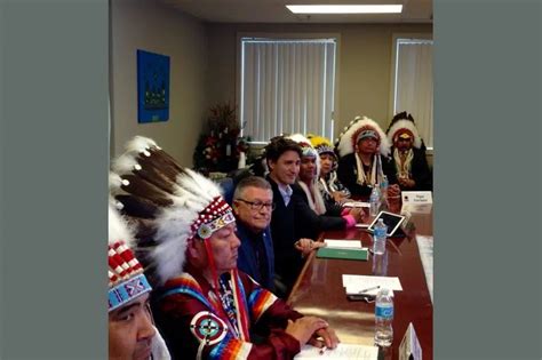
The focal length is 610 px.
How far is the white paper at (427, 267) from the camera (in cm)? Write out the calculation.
Edges: (431, 236), (431, 301)
Actual size ≈ 30.3 cm
Size in the image = 301 - 236 = 65 px
Distance = focal length · actual size / size in the image = 610 · 30.3 / 65 = 284.4 cm
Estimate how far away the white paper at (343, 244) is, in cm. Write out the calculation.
Edges: (324, 243), (361, 244)
Actual size ≈ 18.5 cm
Size in the image = √((361 - 324)² + (244 - 243)²) = 37 px
Distance = focal length · actual size / size in the image = 610 · 18.5 / 37 = 305.0 cm
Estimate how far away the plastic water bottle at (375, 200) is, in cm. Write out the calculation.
Edges: (375, 184), (375, 216)
Actual size ≈ 20.5 cm
Size in the image = 216 - 184 = 32 px
Distance = focal length · actual size / size in the image = 610 · 20.5 / 32 = 390.8 cm
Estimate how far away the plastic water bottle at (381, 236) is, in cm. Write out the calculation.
Edges: (380, 218), (379, 255)
Actual size ≈ 17.5 cm
Size in the image = √((380 - 379)² + (255 - 218)²) = 37 px
Distance = focal length · actual size / size in the image = 610 · 17.5 / 37 = 288.5 cm
